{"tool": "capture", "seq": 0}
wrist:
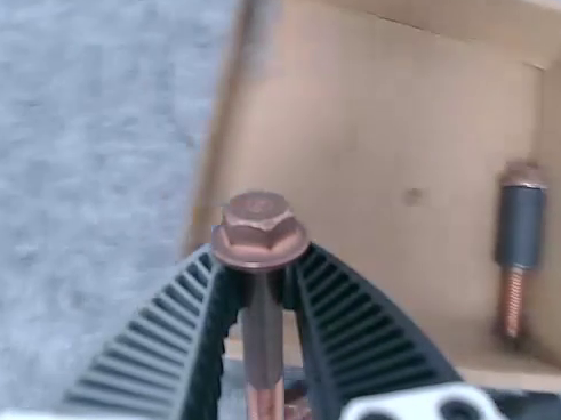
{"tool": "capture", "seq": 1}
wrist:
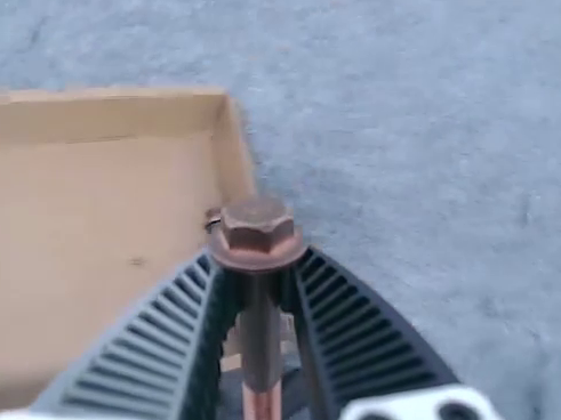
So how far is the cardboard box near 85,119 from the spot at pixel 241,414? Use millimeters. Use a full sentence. The segment joining the cardboard box near 85,119 and the spot at pixel 241,414 has a length of 166mm.
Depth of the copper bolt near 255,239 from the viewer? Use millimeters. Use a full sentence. The estimated depth of the copper bolt near 255,239 from the camera is 107mm.
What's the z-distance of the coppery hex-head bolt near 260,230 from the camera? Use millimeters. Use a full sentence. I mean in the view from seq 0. The camera is separated from the coppery hex-head bolt near 260,230 by 105mm.
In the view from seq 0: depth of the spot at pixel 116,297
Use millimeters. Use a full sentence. The z-distance from the camera to the spot at pixel 116,297 is 189mm.
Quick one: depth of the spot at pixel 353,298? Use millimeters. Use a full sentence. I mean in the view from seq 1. The camera sees the spot at pixel 353,298 at a depth of 101mm.
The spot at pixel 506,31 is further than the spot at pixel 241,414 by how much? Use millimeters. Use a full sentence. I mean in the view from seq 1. The difference in camera distance, the spot at pixel 506,31 minus the spot at pixel 241,414, is 161mm.
